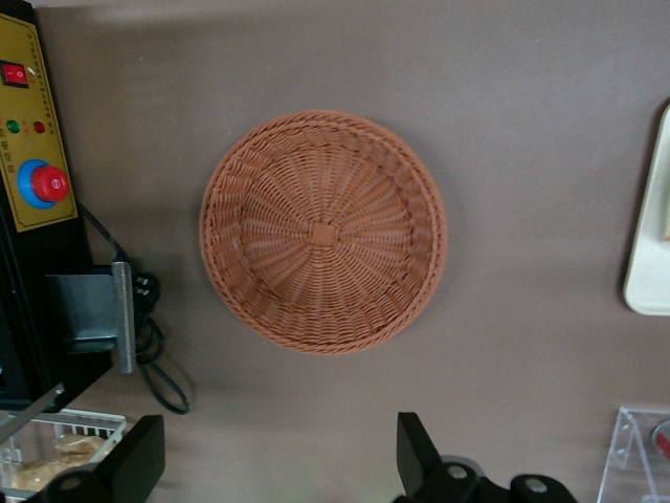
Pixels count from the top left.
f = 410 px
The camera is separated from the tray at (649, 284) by 50.2 centimeters.
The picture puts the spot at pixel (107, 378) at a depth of 62.9 centimeters.
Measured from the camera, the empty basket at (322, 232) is 51.3 centimeters away.
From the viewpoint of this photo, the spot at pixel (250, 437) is 63.0 centimeters away.
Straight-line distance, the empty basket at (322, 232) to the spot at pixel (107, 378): 42.3 centimeters.
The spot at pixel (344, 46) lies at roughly 46.5 centimeters from the camera.
